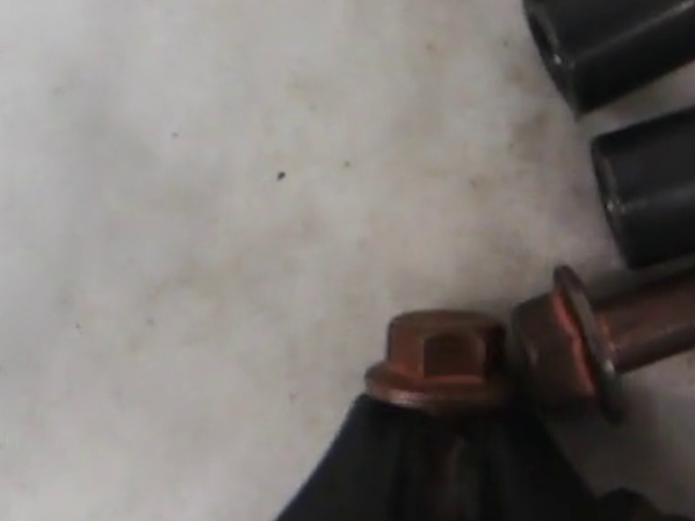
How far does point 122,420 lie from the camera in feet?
0.436

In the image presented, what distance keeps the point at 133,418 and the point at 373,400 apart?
3.9 centimetres

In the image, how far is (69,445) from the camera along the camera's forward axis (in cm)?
13.5

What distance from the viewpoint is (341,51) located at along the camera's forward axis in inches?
4.89

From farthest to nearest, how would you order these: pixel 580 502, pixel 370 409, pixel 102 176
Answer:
pixel 102 176, pixel 370 409, pixel 580 502

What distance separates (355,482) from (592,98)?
2.11 inches

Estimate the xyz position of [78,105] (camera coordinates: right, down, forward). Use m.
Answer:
(-0.038, -0.022, 0.132)

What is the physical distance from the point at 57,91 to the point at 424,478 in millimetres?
76

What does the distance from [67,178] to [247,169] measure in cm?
2.6

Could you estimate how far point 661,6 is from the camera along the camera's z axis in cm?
10.2

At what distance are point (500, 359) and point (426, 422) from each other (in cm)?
1.3

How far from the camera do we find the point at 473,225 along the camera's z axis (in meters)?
0.122

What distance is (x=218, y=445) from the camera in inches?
5.14

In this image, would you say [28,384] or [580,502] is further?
[28,384]

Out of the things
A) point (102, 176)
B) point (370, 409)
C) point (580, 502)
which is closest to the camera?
point (580, 502)

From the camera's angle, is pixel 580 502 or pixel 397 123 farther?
pixel 397 123

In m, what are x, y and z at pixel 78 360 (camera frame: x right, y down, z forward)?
(-0.038, 0.014, 0.134)

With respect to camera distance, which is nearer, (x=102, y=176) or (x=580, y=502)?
(x=580, y=502)

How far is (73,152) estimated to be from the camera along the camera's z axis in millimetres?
132

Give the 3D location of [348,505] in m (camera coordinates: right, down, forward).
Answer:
(0.000, 0.024, 0.088)

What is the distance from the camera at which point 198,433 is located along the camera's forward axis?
131 mm

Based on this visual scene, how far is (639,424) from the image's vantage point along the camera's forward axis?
11.9 cm

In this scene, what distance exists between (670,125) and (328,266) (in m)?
0.050
